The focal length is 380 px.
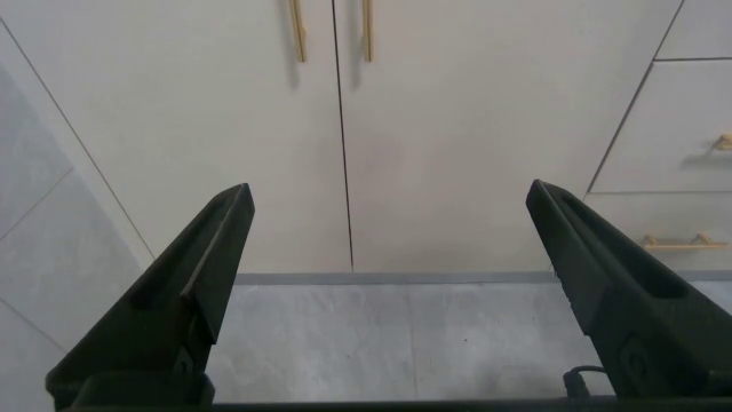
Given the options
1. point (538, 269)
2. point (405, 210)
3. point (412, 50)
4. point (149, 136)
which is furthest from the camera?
point (538, 269)

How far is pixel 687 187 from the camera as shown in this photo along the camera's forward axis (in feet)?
1.986

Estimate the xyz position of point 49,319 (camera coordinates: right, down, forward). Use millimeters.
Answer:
(-493, 173, 579)

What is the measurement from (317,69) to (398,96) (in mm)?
113

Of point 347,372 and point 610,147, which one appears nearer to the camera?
point 610,147

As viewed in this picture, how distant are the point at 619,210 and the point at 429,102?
40.8cm

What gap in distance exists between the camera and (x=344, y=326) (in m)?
0.808

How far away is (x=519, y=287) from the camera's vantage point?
0.864 m

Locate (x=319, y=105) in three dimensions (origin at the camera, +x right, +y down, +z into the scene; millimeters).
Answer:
(-60, -144, 514)

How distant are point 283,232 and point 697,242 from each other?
78.4 centimetres

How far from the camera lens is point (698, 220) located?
25.81 inches

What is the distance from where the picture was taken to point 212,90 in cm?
50.2

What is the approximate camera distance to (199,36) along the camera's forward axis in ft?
1.482

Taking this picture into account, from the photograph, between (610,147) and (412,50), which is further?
(610,147)

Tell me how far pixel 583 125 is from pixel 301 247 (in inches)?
20.28

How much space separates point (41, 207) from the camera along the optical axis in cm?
56.4

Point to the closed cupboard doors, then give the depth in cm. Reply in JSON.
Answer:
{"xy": [458, 126], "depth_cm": 53.5}

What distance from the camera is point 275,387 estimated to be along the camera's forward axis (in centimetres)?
72.1
